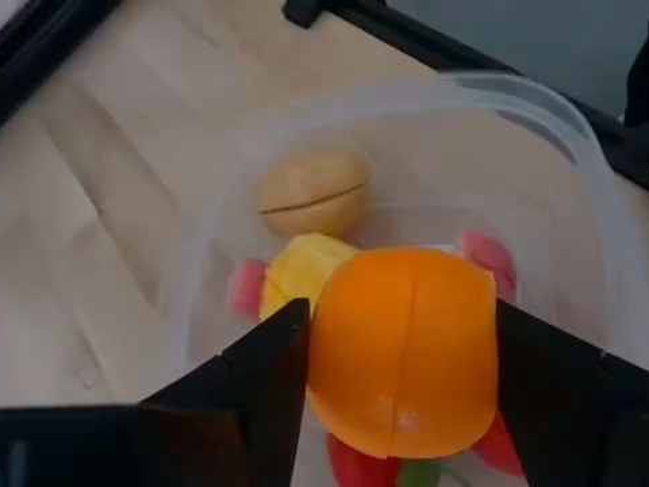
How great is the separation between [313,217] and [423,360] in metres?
0.108

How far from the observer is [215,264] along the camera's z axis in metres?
0.251

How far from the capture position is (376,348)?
0.303ft

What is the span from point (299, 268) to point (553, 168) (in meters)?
0.126

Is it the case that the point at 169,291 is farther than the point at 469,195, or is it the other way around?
the point at 169,291

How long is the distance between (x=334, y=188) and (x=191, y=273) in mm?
113

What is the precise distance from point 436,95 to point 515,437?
0.190 m

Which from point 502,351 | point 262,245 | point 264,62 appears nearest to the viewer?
point 502,351

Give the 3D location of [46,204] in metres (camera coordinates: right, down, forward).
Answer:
(-0.206, -0.029, 0.340)

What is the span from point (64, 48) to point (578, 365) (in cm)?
47.4

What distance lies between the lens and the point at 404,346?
0.297ft

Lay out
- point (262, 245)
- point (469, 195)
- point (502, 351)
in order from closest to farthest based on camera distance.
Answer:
point (502, 351) < point (469, 195) < point (262, 245)

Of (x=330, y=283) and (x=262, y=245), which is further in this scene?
(x=262, y=245)

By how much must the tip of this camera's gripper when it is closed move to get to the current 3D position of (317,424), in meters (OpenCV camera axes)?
(-0.022, 0.060, 0.085)

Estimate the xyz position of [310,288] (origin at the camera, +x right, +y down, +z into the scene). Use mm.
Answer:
(-4, 15, 143)

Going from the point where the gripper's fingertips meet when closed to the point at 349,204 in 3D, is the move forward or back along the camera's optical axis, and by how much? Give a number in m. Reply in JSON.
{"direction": "forward", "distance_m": 0.080}

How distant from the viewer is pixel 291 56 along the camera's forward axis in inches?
11.52

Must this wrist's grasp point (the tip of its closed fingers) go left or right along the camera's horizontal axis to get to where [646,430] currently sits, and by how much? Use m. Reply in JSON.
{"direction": "right", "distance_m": 0.021}

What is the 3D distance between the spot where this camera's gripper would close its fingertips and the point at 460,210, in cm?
10.9

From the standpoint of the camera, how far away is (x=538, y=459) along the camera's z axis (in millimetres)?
76

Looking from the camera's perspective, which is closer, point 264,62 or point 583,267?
point 583,267

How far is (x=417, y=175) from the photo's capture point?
0.714 feet

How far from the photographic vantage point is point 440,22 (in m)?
0.260

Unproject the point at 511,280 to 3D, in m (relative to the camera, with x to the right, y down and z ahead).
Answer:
(0.075, 0.015, 0.171)

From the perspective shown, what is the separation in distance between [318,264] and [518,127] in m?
0.128

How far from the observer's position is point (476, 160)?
0.207m

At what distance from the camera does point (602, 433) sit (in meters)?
0.058
